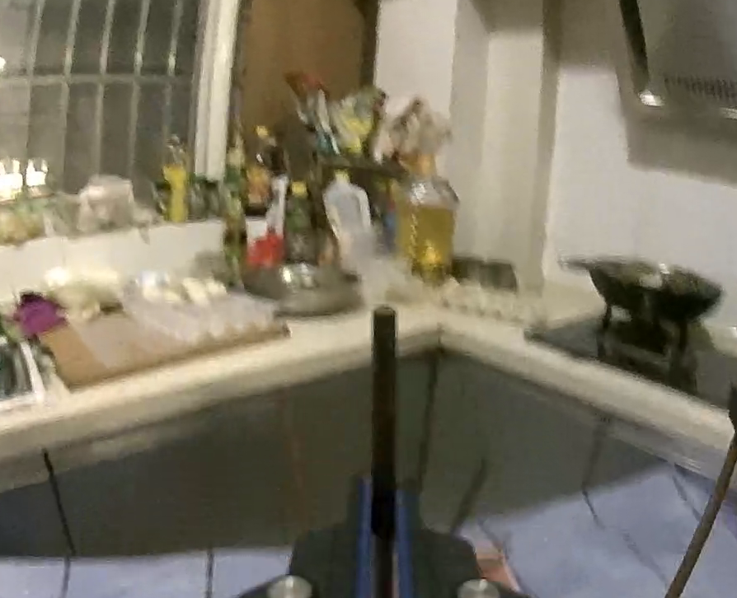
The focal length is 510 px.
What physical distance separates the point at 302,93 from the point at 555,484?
1.05 meters

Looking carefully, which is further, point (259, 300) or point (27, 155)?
point (27, 155)

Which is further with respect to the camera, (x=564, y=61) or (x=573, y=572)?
(x=564, y=61)

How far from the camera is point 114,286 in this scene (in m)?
0.94

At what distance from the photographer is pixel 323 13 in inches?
53.79

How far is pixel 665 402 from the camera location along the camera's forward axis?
69.4 cm

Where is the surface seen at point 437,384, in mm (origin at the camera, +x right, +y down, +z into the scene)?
(142, 175, 1036)

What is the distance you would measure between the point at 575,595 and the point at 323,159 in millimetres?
1054

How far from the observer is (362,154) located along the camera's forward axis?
1257mm

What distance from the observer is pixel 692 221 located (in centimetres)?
107.5

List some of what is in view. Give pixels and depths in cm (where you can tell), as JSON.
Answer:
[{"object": "black chopstick", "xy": [382, 392]}, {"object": "L-shaped counter", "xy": [174, 392], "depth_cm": 64.0}, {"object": "brown chopstick", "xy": [701, 524]}]

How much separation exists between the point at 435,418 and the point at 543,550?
0.54 m

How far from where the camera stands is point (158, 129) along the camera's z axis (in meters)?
1.27

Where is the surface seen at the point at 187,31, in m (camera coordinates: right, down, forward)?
(-0.508, -0.781, 1.250)

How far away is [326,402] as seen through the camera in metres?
0.84

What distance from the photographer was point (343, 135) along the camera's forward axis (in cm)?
121.6

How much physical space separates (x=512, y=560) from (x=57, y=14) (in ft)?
4.92

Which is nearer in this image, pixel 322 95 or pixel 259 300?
pixel 259 300
